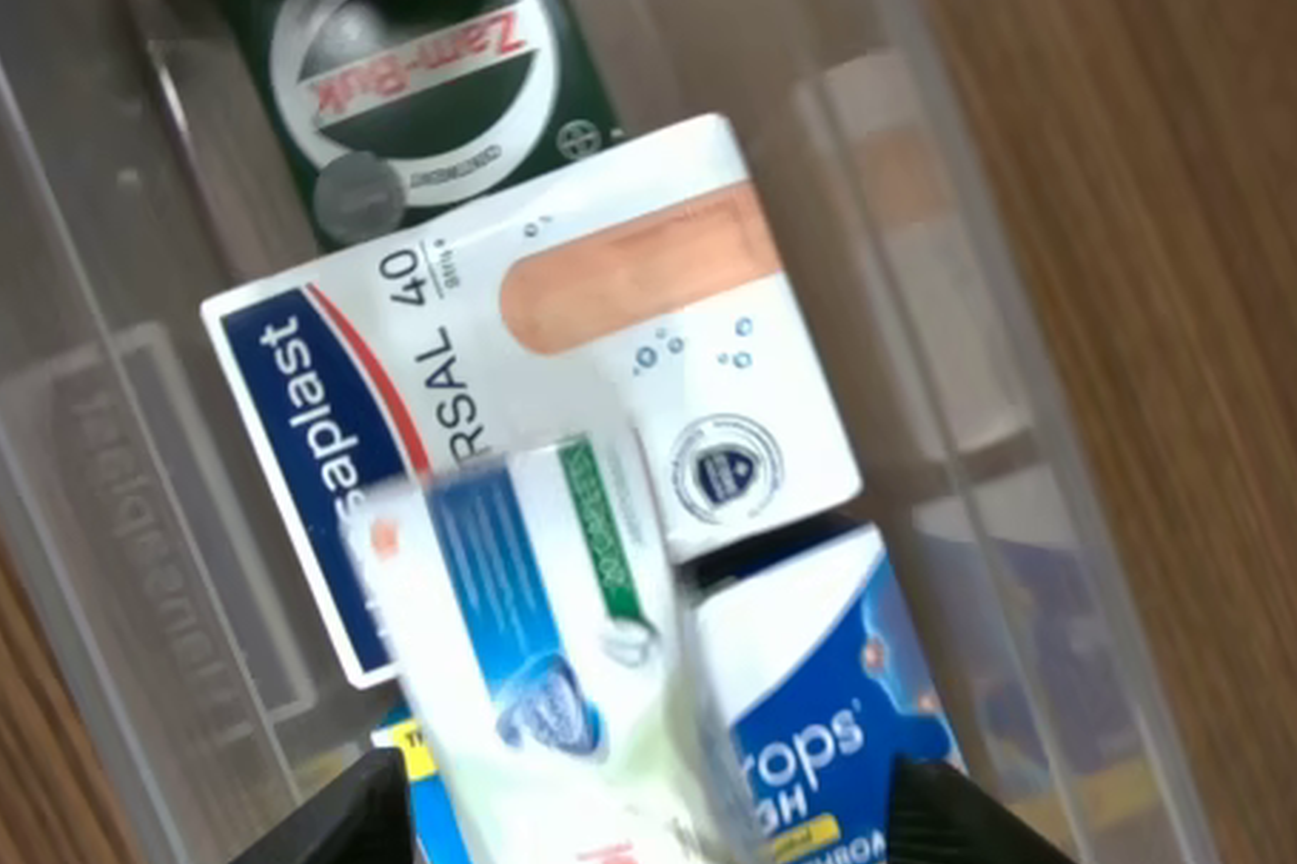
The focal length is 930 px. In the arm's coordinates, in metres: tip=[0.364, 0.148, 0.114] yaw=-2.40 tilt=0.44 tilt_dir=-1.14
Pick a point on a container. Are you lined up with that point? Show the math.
Container: pixel (41, 92)
Going straight down, the gripper lands at: (622, 656)
Error right in the image: about -0.126 m
Error up in the image: about 0.114 m
Image right, in the arm's axes = (cos(yaw), sin(yaw)) = (cos(-2.40), sin(-2.40)) = (-0.737, -0.675)
Image up, in the arm's axes = (-sin(yaw), cos(yaw)) = (0.675, -0.737)
Move = error right * image right + error up * image up = -0.126 * (-0.737, -0.675) + 0.114 * (0.675, -0.737) = (0.170, 0.001) m
Goal = tip + move = (0.364, 0.148) + (0.170, 0.001) = (0.534, 0.149) m
Distance to move = sqrt(0.170^2 + 0.001^2) = 0.170 m
Lined up (within 0.02 m)? 0.170 >= 0.02, so no
